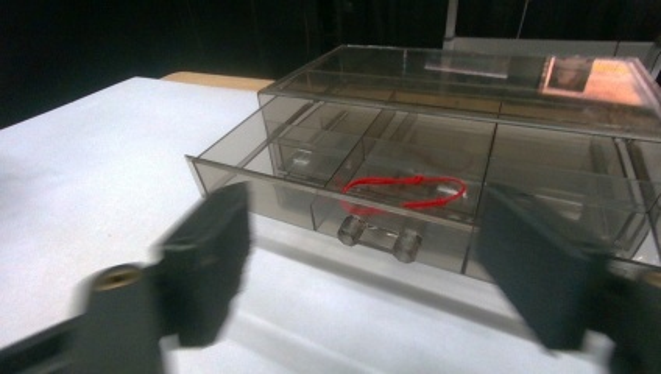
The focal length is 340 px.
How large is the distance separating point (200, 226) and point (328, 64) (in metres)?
0.254

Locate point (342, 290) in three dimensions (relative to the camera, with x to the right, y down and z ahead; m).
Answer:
(0.008, 0.068, 0.222)

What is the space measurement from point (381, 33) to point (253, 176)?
2070 millimetres

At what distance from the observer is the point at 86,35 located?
1.083 metres

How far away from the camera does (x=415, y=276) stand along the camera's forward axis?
0.738 ft

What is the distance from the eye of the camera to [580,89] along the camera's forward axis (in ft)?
0.785

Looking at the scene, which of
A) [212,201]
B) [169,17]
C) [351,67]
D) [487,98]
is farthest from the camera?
[169,17]

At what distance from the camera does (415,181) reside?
20.7 centimetres

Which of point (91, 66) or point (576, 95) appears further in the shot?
point (91, 66)

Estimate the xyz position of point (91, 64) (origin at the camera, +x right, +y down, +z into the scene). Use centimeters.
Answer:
(-79.0, -40.3, 111.1)

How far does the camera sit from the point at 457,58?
0.904 feet

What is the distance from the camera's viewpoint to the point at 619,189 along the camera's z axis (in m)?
0.165

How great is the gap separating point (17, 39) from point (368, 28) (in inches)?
60.60

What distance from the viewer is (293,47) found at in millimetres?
1539

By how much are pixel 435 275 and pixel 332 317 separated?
0.243 feet

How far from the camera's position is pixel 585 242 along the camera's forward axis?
0.215 ft

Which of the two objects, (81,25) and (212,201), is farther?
(81,25)

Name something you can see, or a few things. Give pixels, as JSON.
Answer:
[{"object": "smoky clear plastic drawer box", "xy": [468, 86]}, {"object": "clear handle", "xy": [382, 234]}]
